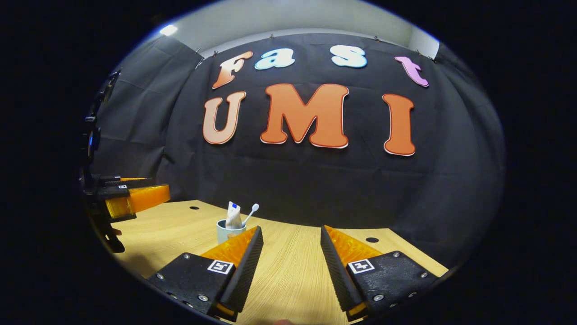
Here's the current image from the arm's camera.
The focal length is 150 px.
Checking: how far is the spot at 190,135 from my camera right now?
69.2 centimeters
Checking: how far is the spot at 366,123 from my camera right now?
46.9 centimeters
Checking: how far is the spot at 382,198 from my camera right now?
48.0 centimeters
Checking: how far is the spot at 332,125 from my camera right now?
50.9 centimeters
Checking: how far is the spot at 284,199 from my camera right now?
60.5 centimeters
